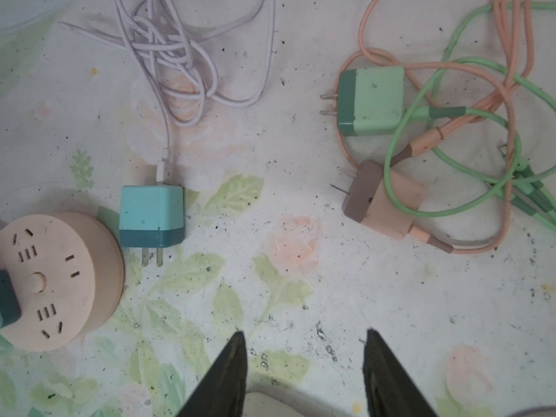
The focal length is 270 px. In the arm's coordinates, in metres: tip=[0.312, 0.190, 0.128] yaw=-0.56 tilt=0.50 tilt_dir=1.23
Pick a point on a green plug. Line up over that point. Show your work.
Green plug: at (372, 101)
Where the gripper would land: (324, 262)
Offset right in the image: about 0.033 m
Offset up in the image: about 0.111 m
Image right, in the arm's axes = (cos(yaw), sin(yaw)) = (cos(-0.56), sin(-0.56)) = (0.847, -0.531)
Image up, in the arm's axes = (-sin(yaw), cos(yaw)) = (0.531, 0.847)
Move = offset right * image right + offset up * image up = 0.033 * (0.847, -0.531) + 0.111 * (0.531, 0.847) = (0.087, 0.076) m
New position = tip + move = (0.312, 0.190) + (0.087, 0.076) = (0.399, 0.266) m
Distance to move = sqrt(0.087^2 + 0.076^2) = 0.116 m
Lined up before the move (within 0.02 m)? 0.116 >= 0.02, so no
